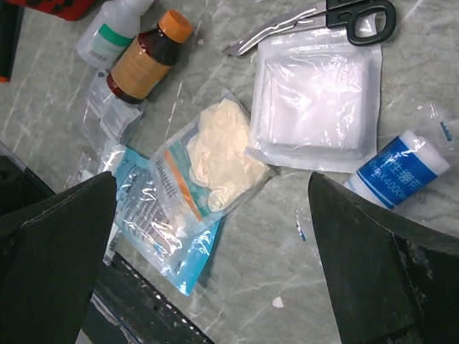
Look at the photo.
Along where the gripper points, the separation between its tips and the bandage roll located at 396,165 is 3cm.
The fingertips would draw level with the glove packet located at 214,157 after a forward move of 10cm.
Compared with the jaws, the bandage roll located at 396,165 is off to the right.
